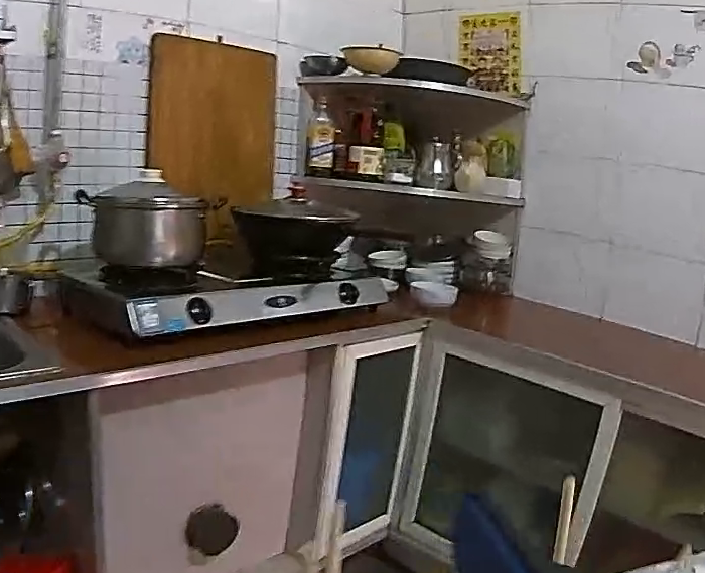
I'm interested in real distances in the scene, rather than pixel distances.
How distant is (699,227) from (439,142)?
0.828 m

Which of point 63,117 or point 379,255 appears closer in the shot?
point 63,117

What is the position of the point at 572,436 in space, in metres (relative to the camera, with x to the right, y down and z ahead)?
(0.509, 0.321, 1.321)

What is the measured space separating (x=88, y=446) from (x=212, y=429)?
0.289 m

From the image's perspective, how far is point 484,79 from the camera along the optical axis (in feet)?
6.574

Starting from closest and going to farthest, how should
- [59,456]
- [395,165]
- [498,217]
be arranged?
[59,456] < [395,165] < [498,217]

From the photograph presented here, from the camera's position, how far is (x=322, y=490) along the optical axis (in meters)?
1.417

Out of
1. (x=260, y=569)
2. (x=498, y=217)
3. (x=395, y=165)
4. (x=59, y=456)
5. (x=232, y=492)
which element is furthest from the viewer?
(x=498, y=217)

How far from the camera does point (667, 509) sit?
1.199 meters

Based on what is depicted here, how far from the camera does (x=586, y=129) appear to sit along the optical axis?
5.857ft

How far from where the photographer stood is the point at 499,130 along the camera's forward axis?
1.964 meters

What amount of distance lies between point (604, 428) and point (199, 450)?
34.02 inches

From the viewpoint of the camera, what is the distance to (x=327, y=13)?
6.290ft

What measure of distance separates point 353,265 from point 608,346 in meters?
0.775

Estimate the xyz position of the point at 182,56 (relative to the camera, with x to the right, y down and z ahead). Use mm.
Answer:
(-423, -616, 1530)

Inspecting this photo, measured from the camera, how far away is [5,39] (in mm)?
1119

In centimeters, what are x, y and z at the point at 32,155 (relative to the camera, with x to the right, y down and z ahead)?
(-70.4, -30.9, 124.9)

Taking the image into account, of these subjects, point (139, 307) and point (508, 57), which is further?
point (508, 57)

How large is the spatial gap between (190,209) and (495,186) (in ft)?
3.427

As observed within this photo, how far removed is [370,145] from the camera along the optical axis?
1887mm

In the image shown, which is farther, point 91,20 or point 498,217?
point 498,217

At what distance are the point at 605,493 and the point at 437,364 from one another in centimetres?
53.4

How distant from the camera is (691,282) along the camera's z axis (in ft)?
5.277
